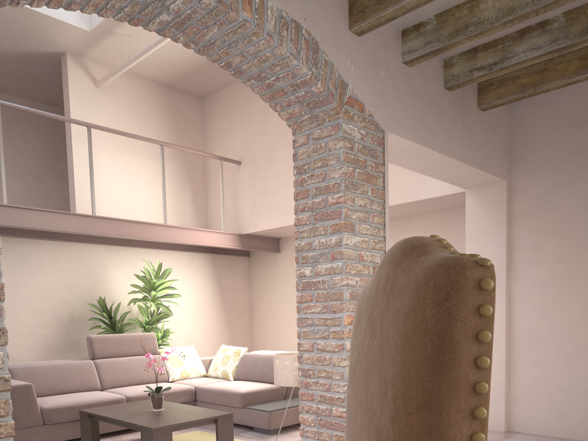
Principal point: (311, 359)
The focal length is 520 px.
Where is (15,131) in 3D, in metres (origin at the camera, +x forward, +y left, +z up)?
(7.31, 4.16, 3.20)

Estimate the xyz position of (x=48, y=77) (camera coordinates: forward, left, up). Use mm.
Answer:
(6761, 3418, 3660)

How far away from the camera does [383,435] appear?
774 mm

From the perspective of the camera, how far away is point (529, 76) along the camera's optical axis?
3.82 meters

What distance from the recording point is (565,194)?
431 centimetres

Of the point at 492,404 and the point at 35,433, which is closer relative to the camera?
the point at 35,433

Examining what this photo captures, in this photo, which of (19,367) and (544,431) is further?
(19,367)

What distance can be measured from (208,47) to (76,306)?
438 cm

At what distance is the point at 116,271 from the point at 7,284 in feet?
4.20

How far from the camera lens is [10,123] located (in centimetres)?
726

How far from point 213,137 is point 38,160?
2580 millimetres

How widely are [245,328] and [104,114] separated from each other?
343cm

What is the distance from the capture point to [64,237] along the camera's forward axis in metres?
6.09

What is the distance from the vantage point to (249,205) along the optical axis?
7006mm

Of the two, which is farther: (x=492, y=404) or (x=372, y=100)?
(x=492, y=404)

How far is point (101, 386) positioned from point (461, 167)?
13.1 ft

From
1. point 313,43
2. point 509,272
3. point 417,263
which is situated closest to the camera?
point 417,263

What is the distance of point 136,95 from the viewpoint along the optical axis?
678 cm

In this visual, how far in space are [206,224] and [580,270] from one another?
520 centimetres

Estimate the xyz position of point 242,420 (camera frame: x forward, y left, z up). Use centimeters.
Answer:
(507, 67, -59)

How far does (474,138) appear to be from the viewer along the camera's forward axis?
13.4 ft

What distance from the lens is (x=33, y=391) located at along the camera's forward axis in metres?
4.38

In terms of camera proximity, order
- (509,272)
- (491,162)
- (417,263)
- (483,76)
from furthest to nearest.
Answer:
(509,272)
(491,162)
(483,76)
(417,263)
